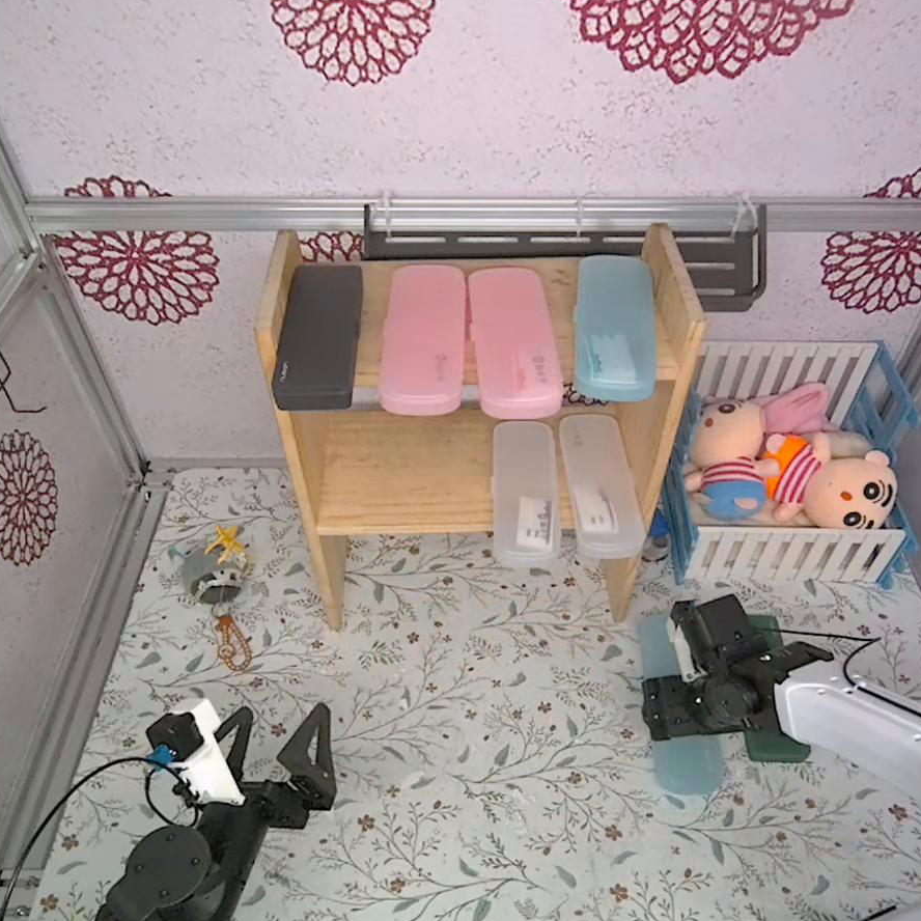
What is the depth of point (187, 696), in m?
0.981
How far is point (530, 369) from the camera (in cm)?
69.0
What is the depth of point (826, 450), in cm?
105.9
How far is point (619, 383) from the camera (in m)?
0.691
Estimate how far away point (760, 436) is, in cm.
107.0
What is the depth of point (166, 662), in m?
1.013
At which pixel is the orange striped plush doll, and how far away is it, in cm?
(833, 478), 102.7 cm
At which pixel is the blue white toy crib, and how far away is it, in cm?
(867, 394), 116.1 cm
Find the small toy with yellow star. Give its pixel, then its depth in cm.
(220, 574), 102.7 cm
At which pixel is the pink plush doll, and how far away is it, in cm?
(732, 438), 106.4 cm
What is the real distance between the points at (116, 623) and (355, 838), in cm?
46.9
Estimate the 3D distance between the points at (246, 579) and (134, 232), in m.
0.471
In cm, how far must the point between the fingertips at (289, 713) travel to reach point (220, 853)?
14.6
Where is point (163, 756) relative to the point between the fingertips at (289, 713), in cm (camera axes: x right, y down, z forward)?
-6.9, 0.4, -12.9
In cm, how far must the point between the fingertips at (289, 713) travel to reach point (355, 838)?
22.4
